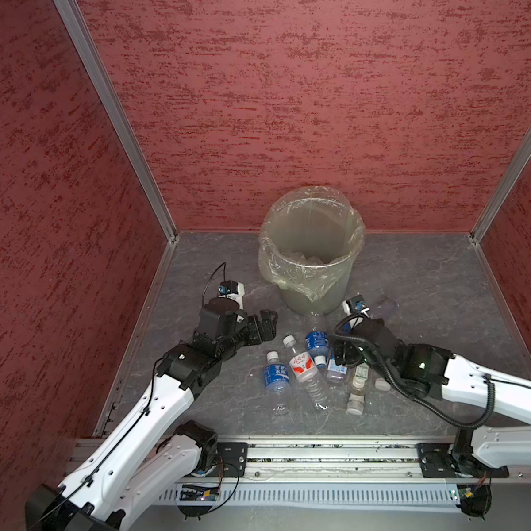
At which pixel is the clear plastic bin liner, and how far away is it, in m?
(309, 234), 1.024 m
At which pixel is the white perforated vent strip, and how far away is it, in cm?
(228, 496), 71.2 cm
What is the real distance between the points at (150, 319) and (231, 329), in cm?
55.8
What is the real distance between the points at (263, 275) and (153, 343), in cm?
41.2
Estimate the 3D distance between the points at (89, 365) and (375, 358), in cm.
73.8
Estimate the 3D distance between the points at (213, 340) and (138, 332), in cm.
60.4
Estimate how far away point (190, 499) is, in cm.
74.0
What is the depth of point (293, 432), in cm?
80.4
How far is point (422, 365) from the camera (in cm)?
53.8
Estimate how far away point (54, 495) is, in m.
0.394
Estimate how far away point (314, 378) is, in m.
0.880
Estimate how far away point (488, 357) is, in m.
0.932
